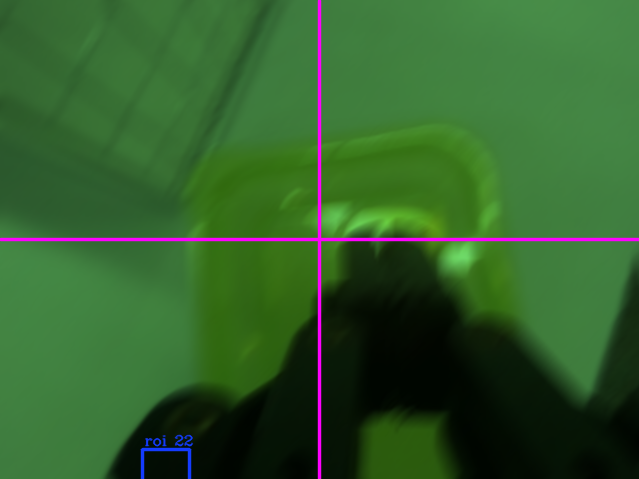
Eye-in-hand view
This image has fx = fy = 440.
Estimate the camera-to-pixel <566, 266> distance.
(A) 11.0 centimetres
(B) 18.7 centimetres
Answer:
B
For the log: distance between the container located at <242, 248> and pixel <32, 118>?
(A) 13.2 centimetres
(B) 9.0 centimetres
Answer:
A
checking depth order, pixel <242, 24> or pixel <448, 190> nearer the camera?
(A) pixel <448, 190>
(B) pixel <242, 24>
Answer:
A
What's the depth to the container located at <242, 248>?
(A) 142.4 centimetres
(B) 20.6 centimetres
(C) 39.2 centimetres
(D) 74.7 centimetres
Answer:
B
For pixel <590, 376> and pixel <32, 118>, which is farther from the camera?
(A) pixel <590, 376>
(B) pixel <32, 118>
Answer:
B
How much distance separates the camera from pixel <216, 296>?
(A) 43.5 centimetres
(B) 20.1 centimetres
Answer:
B
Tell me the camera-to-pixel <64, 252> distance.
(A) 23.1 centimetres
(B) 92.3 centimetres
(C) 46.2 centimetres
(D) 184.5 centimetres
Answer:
A
